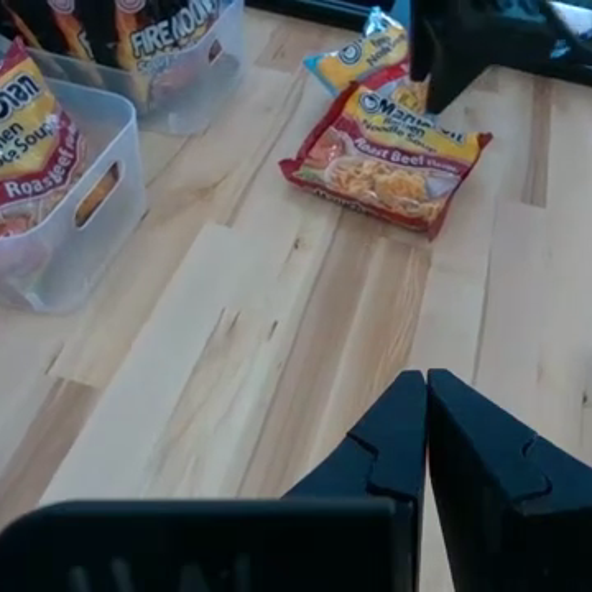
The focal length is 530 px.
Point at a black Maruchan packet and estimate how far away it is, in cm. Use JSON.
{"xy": [143, 32], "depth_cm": 42.2}
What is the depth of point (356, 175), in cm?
42.0
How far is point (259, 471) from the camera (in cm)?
30.6
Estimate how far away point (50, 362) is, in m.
0.329
